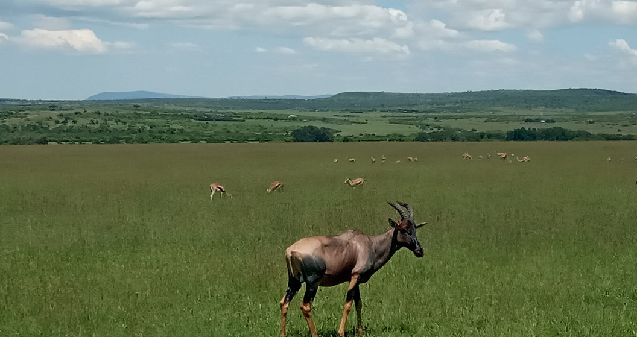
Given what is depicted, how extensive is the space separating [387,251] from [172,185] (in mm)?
25492

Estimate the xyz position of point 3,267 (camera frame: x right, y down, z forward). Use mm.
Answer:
(-6810, 2151, 17357)

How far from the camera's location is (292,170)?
1767 inches

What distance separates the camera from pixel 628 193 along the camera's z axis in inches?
1204

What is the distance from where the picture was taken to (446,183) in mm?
36017

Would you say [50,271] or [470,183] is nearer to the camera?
[50,271]

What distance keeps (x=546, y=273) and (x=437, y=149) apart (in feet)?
160

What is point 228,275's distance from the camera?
16609 millimetres

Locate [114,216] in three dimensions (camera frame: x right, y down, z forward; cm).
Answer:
(-646, 153, 2537)

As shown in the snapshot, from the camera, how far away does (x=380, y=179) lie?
38.3 metres

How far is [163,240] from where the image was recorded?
818 inches

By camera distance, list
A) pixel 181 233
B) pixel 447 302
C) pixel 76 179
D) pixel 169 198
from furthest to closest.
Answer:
pixel 76 179, pixel 169 198, pixel 181 233, pixel 447 302

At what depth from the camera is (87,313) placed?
13.7 metres

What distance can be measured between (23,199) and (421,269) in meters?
18.6

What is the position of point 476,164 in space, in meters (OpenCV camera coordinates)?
(9.60, -0.26, 48.41)

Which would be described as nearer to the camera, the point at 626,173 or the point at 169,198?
the point at 169,198

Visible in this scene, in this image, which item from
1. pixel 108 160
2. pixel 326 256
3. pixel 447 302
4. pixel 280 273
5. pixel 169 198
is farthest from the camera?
pixel 108 160

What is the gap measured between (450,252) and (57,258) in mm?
9115

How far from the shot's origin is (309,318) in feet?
36.5

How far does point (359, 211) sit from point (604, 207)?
8271mm

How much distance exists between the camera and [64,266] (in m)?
17.5

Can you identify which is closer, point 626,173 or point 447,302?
point 447,302

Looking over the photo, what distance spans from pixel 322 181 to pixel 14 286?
22806mm
